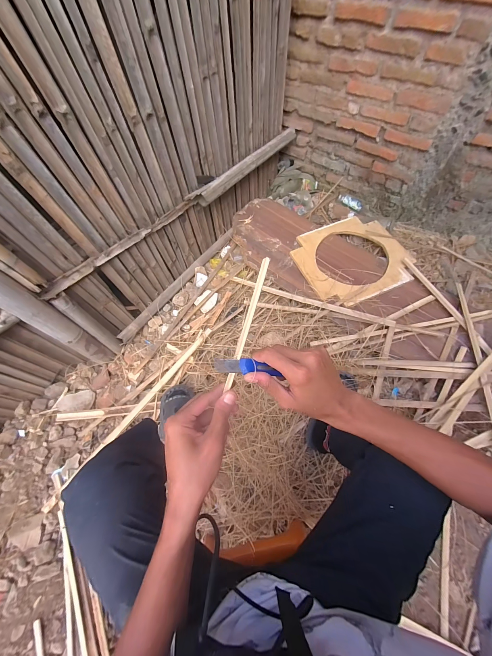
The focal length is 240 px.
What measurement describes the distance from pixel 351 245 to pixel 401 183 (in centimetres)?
38.4

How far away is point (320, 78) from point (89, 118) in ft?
3.51

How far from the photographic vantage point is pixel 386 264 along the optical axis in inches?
43.59

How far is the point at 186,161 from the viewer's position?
90.4 centimetres

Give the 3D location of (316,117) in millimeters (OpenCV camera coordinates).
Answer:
(355, -1061, 1214)

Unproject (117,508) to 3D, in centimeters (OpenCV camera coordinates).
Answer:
(-18.5, 25.9, 34.5)

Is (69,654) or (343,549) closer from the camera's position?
(343,549)

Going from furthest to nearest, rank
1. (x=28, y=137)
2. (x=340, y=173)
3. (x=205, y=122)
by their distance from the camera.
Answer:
(x=340, y=173), (x=205, y=122), (x=28, y=137)

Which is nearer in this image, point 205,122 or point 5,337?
point 5,337

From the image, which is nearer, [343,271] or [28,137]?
[28,137]

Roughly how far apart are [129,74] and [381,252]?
1.15 metres

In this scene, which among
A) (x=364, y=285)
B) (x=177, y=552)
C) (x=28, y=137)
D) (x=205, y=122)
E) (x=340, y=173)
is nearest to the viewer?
(x=177, y=552)

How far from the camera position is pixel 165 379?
917mm

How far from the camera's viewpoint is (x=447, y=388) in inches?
33.24

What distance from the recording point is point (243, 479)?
0.77 metres

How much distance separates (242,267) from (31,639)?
135.3 centimetres

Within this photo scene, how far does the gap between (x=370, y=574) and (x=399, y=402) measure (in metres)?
0.61

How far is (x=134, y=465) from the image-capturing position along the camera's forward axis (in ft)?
1.34

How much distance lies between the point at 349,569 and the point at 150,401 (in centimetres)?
72.4

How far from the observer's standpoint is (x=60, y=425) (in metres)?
0.88

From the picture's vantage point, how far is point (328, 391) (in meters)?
0.30

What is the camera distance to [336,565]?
1.330 feet

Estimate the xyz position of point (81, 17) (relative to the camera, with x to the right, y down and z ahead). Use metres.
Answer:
(-0.361, -0.683, 0.529)
